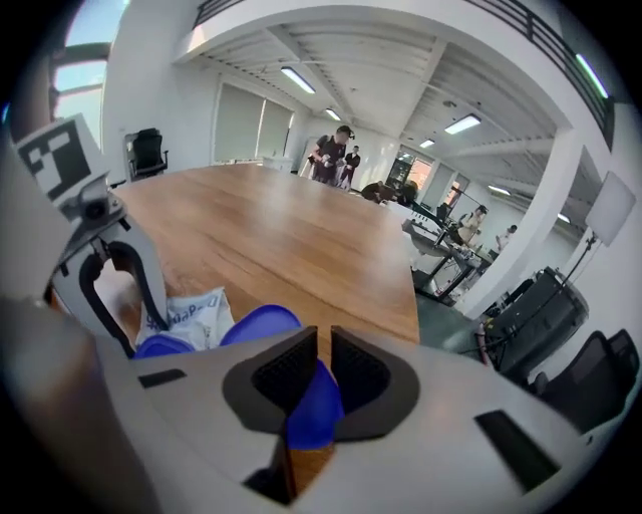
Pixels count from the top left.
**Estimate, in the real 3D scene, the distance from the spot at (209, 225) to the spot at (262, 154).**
5748 mm

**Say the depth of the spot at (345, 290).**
222 mm

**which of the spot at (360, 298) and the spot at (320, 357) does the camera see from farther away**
The spot at (360, 298)

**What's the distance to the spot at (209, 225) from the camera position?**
256 mm

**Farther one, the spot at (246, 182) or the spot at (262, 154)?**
The spot at (262, 154)

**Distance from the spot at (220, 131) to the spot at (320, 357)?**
4881 mm

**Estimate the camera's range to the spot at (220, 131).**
2783 mm

